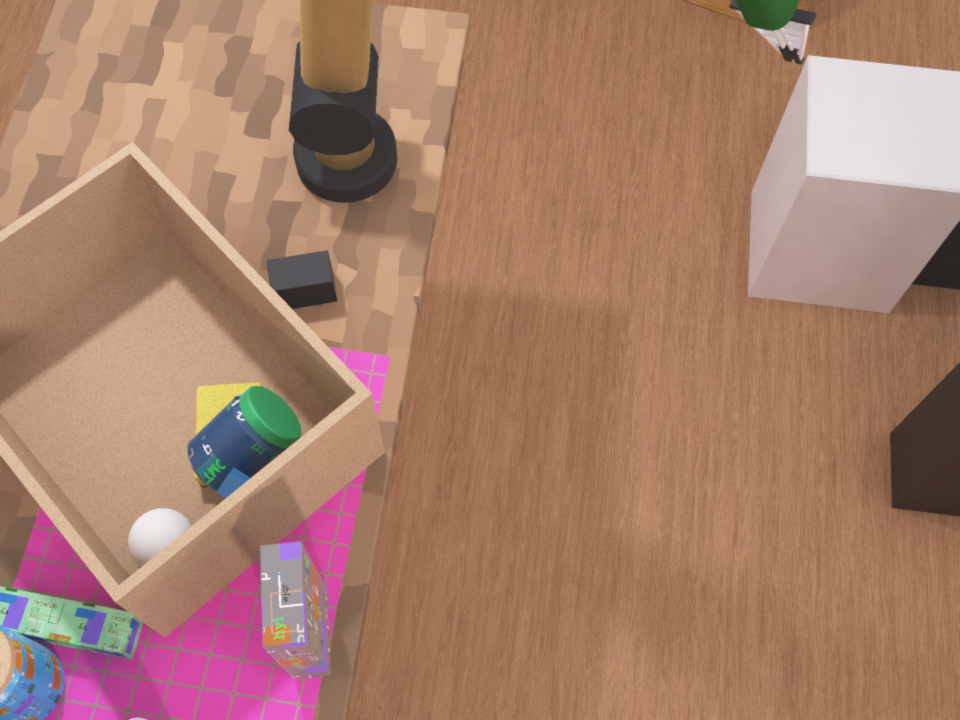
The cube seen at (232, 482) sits 1.1 metres from the camera.
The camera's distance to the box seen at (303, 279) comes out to 1.3 metres.
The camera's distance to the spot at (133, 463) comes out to 1.2 metres.
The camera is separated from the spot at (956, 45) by 2.5 metres.
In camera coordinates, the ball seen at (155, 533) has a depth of 1.1 metres.
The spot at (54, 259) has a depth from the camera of 1.2 metres.
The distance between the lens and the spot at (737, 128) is 2.4 metres.
